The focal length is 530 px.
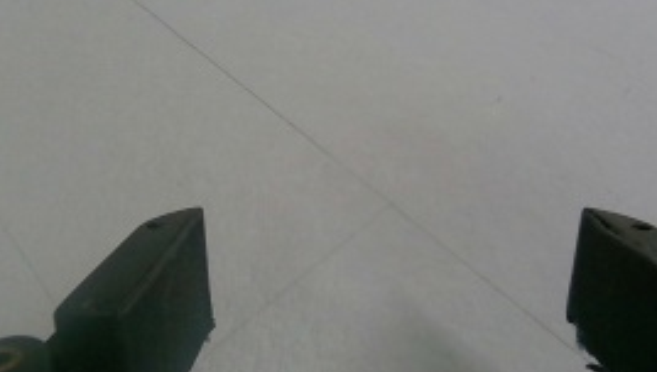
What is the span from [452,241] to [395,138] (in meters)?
0.04

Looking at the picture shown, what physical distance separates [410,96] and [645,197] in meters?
0.08

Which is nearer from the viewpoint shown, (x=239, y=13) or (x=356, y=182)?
(x=356, y=182)

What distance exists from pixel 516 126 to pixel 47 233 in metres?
0.16

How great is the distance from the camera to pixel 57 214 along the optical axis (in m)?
0.17

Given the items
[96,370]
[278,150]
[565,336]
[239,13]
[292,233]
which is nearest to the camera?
[96,370]

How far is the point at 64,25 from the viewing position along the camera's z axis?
23.1cm

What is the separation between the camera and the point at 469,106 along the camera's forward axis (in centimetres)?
18.9

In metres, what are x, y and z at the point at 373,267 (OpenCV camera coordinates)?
(0.013, 0.024, 0.152)

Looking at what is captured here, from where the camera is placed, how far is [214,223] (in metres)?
0.17

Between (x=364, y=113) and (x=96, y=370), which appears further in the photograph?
(x=364, y=113)

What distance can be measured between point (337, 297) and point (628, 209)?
0.304 ft

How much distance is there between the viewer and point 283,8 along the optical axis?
23.1 cm

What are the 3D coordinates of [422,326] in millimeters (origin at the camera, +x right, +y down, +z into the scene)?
(25, 38, 140)

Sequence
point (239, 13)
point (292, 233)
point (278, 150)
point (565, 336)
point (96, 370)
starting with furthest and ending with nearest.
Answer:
point (239, 13) → point (278, 150) → point (292, 233) → point (565, 336) → point (96, 370)

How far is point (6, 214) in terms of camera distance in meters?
0.17

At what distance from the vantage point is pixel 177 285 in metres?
0.08

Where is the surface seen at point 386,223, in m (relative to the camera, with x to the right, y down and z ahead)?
(0.018, 0.012, 0.161)

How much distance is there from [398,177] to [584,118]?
0.07m

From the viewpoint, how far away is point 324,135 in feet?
0.60

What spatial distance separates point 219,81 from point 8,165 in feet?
0.26

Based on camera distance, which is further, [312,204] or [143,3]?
[143,3]

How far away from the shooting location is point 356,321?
142mm
